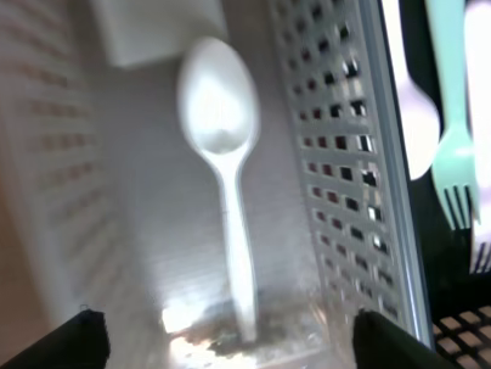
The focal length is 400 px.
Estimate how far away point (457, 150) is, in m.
0.22
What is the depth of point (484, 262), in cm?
23.5
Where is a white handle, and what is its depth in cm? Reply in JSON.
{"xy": [483, 10], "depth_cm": 20.8}
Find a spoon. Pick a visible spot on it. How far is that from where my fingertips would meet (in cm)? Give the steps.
Where the fingertips would meet: pixel (221, 333), depth ≈ 9.5 cm
Spoon: pixel (218, 96), depth ≈ 20.0 cm
Ahead = object depth - fingertip depth = 20.0 - 9.5 = 10.5 cm
Right of the fingertips ≈ -0.3 cm
Down from the fingertips ≈ -8.2 cm
Total distance = √(ahead² + right² + down²) = √(10.5² + (-0.3)² + (-8.2)²) = 13.3 cm
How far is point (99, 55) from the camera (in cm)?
20.4
